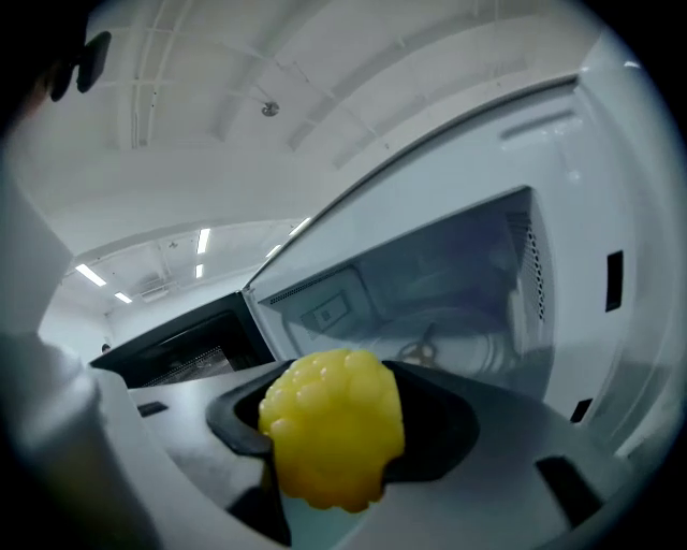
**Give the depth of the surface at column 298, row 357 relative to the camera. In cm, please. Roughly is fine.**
Estimated at 24 centimeters.

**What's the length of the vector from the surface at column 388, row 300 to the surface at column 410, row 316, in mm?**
About 67 millimeters.

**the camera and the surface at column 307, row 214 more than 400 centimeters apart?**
no

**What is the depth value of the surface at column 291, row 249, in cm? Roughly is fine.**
About 12 centimeters.

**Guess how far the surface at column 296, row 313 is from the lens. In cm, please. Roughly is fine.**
Approximately 27 centimeters.

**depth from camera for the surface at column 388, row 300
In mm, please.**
It's about 379 millimeters away.

